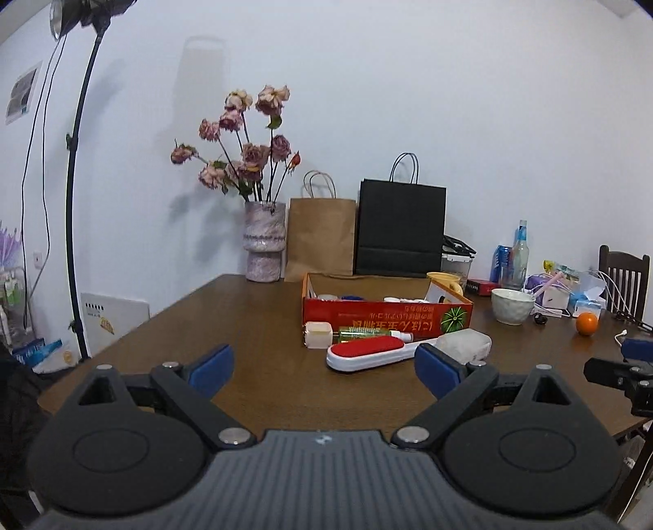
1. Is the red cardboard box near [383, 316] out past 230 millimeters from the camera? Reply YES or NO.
YES
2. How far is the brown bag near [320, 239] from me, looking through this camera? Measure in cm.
Maybe 92 centimeters.
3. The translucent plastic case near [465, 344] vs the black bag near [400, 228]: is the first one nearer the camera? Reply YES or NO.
YES
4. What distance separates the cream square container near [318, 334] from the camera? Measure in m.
About 0.48 meters.
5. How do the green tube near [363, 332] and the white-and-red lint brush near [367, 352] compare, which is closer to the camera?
Looks like the white-and-red lint brush.
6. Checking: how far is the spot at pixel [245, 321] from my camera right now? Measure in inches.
Depth: 23 inches.
